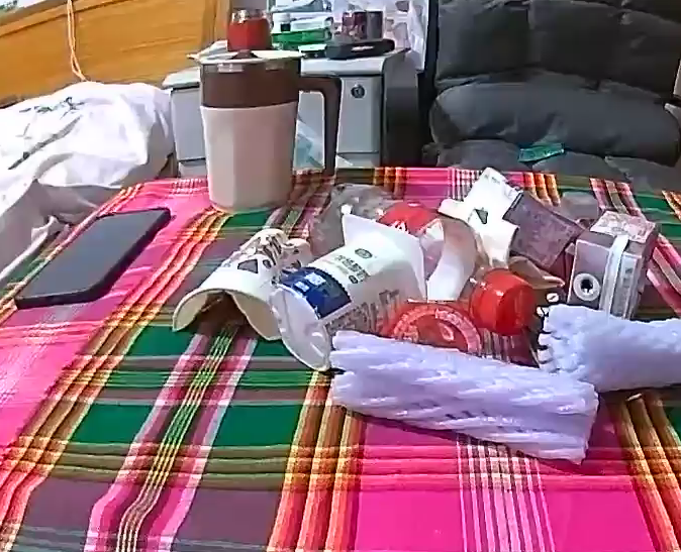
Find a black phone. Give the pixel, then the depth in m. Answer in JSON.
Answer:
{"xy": [98, 256], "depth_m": 0.466}

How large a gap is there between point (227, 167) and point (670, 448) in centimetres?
40.8

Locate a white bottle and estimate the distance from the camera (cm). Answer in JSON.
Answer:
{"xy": [346, 294], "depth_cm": 29.0}

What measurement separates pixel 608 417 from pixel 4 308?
0.409 metres

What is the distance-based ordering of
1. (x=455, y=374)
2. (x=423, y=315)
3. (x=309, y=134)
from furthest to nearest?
(x=309, y=134)
(x=423, y=315)
(x=455, y=374)

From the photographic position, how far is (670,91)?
937 millimetres

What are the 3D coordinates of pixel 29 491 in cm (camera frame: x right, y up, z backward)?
(-14.0, -8.2, -23.7)

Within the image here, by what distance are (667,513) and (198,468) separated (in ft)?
0.621

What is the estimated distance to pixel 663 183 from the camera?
0.768m

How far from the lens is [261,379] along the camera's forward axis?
0.986 ft

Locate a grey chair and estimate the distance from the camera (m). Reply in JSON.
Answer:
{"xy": [562, 40], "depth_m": 0.922}

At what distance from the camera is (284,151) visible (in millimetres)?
530

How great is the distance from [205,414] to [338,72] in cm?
82.7

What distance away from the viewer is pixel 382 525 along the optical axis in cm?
20.8

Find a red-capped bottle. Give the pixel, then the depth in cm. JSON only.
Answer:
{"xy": [502, 298], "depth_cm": 28.6}

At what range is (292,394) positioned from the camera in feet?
0.948

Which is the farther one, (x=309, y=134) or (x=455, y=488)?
(x=309, y=134)

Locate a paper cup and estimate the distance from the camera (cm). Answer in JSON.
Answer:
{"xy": [238, 288], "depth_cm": 32.5}

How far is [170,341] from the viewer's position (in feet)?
1.129

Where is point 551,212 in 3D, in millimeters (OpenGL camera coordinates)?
(129, 44, -375)

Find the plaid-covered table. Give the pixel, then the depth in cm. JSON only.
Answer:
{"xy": [436, 545], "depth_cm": 19.6}

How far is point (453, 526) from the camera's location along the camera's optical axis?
0.204 metres

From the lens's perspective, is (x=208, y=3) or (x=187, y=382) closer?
(x=187, y=382)
